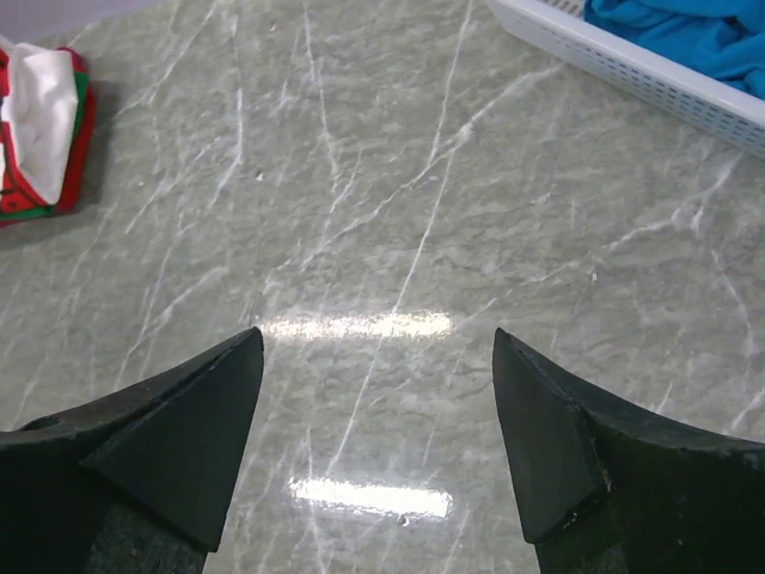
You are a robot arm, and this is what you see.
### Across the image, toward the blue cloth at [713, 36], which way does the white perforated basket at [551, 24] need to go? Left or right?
Right

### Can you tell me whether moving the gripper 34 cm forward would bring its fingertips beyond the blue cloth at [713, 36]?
Yes

